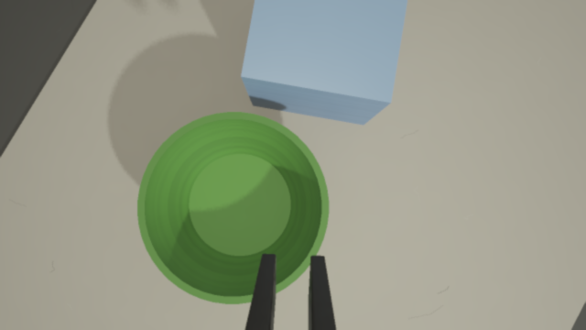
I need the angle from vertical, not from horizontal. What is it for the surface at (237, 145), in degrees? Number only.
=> 29
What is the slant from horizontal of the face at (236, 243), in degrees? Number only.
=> 0
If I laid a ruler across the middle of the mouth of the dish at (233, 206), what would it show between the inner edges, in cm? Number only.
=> 7.5
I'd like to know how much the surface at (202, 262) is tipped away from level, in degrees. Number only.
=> 62
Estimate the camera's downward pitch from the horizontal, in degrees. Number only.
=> 87
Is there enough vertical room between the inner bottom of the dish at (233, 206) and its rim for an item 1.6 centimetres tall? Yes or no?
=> yes
